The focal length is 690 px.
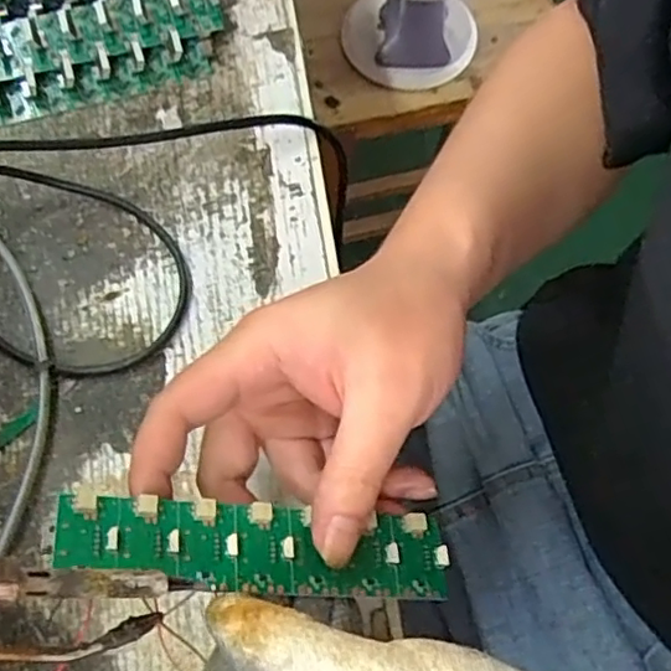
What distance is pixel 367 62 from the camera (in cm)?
81.1

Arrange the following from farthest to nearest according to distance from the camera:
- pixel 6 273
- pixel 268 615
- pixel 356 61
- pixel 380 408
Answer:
pixel 356 61 > pixel 6 273 > pixel 380 408 > pixel 268 615

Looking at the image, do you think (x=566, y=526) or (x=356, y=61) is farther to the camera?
(x=356, y=61)

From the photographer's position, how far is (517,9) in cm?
88.6

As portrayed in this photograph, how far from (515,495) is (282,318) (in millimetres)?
220

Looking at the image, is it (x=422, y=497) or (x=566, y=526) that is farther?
(x=566, y=526)

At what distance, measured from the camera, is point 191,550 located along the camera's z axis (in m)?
0.220

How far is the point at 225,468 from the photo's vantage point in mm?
252

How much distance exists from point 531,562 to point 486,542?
0.102 ft

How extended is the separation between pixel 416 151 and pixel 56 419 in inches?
34.40

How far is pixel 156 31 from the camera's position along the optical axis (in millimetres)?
392

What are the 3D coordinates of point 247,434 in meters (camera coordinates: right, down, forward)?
(-0.033, 0.038, 0.255)

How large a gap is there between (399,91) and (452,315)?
0.613m

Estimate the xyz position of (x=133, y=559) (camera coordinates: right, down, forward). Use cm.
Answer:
(-6.5, 7.2, 21.1)

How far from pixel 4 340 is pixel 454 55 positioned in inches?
25.91

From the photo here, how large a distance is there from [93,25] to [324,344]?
257 mm

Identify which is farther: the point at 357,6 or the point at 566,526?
the point at 357,6

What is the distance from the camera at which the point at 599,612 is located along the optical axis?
1.216ft

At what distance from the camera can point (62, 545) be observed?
20.5 centimetres

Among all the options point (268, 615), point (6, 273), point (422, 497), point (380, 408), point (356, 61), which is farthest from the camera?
point (356, 61)

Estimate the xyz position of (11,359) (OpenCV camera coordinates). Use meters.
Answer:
(-0.154, 0.011, 0.316)

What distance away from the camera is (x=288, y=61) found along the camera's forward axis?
405mm

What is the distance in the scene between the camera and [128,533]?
0.215 meters
